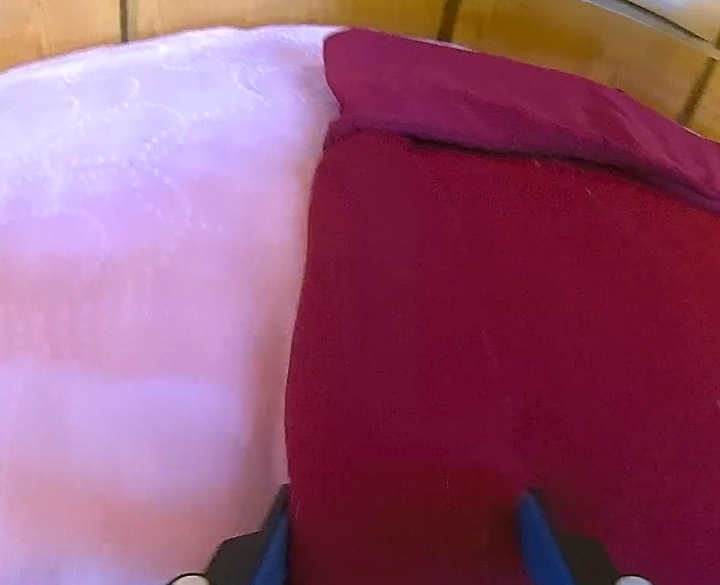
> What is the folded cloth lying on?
The folded cloth is lying on a pale, patterned piece of fabric.
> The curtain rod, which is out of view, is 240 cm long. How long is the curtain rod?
The curtain rod is 240 cm long.
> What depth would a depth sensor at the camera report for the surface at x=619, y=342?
165mm
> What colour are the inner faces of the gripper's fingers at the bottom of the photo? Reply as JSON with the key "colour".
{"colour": "blue"}
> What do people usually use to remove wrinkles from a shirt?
A clothes iron
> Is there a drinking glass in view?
No, there isn't.
